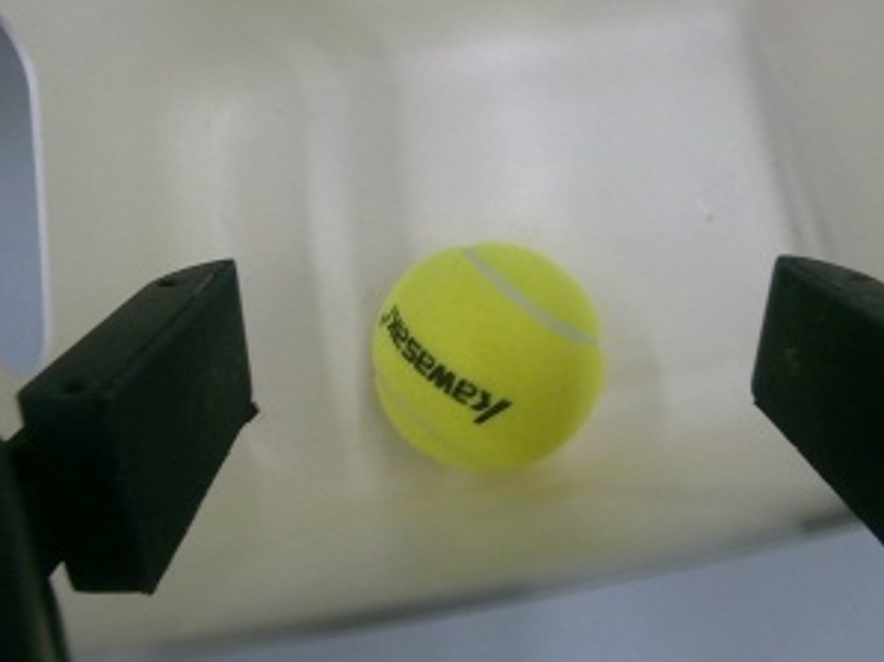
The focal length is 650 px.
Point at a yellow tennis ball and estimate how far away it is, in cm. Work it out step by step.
Pixel: (486, 356)
Edges: (372, 367), (602, 347)
Apparent size = √((602 - 372)² + (367 - 347)²) = 231 px
Actual size ≈ 6.8 cm
Depth = focal length · actual size / apparent size = 650 · 6.8 / 231 = 19.1 cm
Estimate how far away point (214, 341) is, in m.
0.09
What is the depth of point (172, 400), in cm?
7.7
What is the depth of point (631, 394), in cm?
22.6
